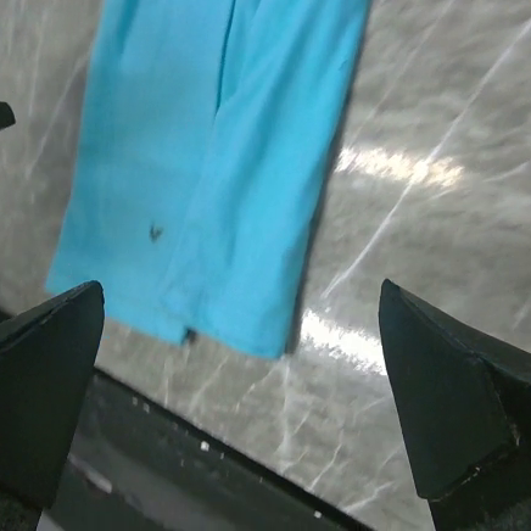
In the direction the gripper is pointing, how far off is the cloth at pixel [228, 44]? approx. 8.3 inches
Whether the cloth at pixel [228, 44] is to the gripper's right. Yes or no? no
